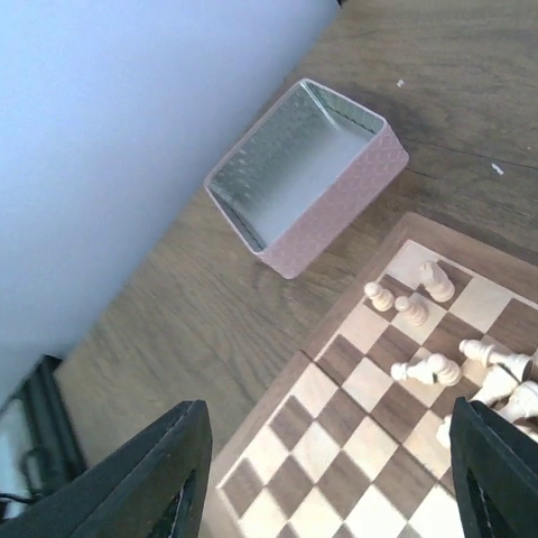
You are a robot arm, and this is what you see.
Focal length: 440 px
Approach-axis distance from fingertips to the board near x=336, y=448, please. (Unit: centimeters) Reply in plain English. Estimated 14.4 cm.
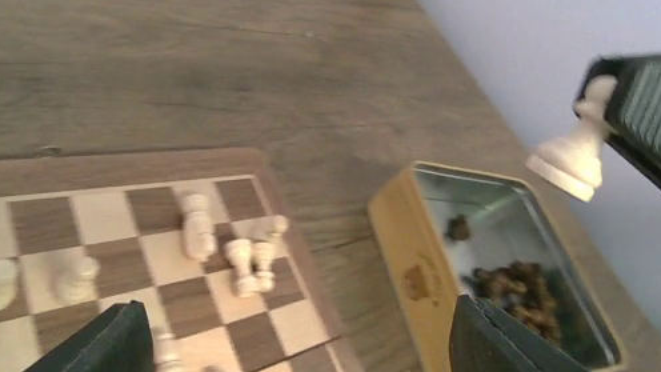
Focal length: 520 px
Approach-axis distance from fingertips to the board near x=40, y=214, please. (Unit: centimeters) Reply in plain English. Estimated 15.4 cm.
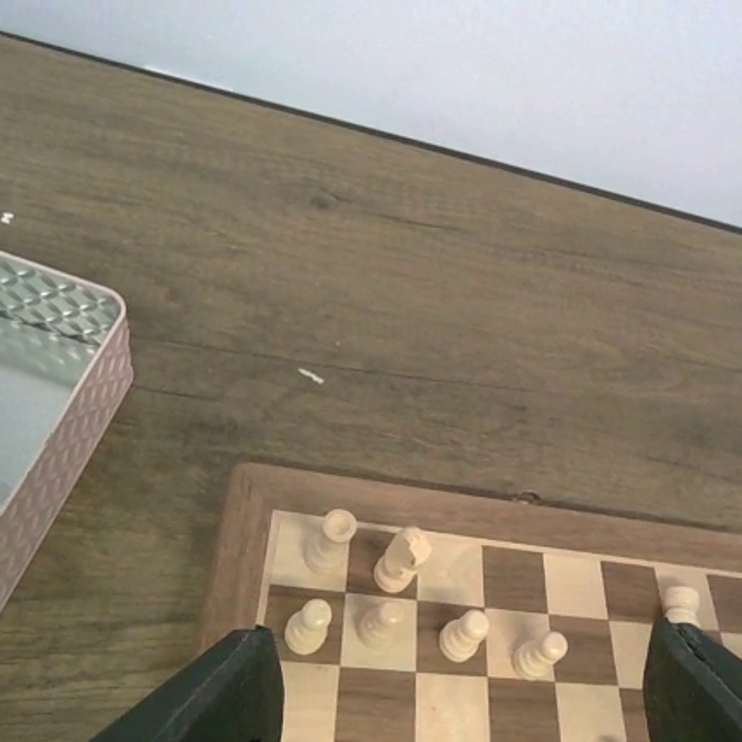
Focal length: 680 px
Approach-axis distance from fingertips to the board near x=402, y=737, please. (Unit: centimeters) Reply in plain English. Estimated 10.9 cm.
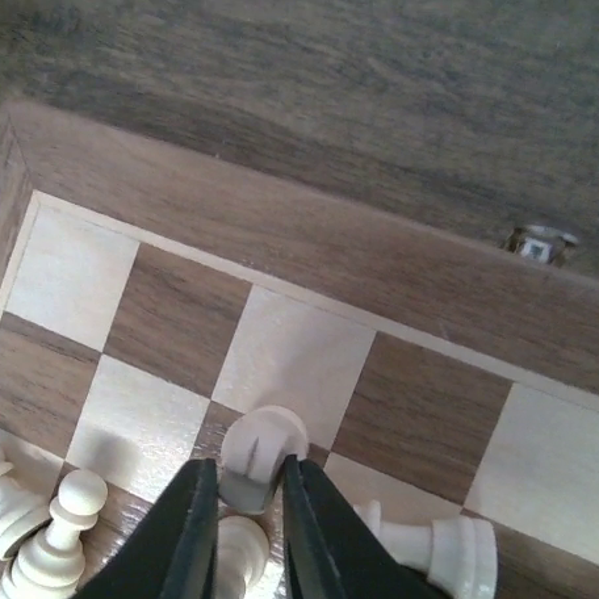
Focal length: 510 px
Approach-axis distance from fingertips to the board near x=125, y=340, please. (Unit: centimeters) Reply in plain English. Estimated 4.1 cm.
